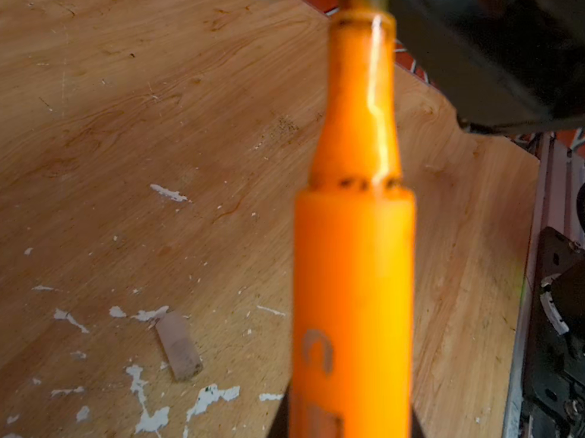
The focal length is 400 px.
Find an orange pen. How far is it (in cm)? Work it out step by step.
Position in the image: (355, 210)
Edge pixels: (295, 242), (413, 246)
Apparent size = √((413 − 295)² + (246 − 242)²) = 118 px
Real size ≈ 1.5 cm
Distance = focal length × real size / apparent size = 400 × 1.5 / 118 = 5.1 cm
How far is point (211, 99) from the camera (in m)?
0.393
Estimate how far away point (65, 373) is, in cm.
21.6
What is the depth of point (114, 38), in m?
0.399
